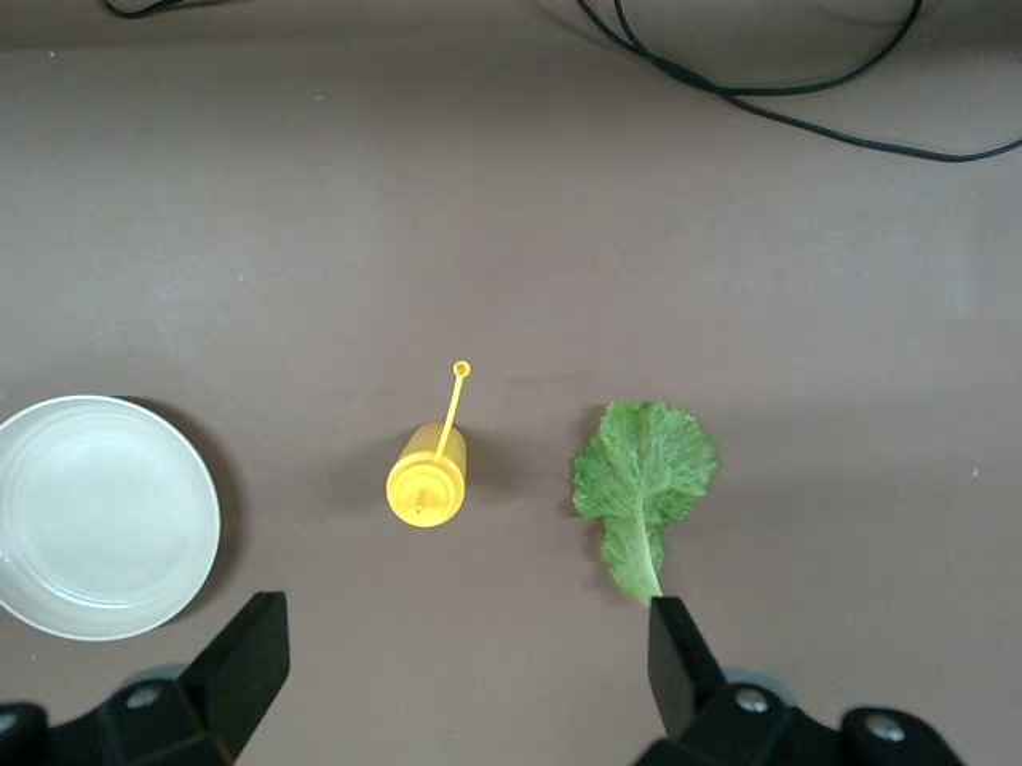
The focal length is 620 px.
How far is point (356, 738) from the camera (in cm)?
53.5
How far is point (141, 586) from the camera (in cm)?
50.9
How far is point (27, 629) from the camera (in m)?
0.512
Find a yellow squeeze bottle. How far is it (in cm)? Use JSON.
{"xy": [427, 474], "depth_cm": 36.7}
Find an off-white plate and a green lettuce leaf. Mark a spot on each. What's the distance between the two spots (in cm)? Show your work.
Off-white plate: pixel (107, 493), depth: about 50.1 cm
Green lettuce leaf: pixel (647, 463), depth: about 50.7 cm
Difference in the image plane: about 44.3 cm
Depth difference = 50.7 - 50.1 = 0.6 cm
Distance = sqrt(difference in the image plane^2 + depth difference^2) = sqrt(44.3^2 + 0.6^2) = 44.3 cm
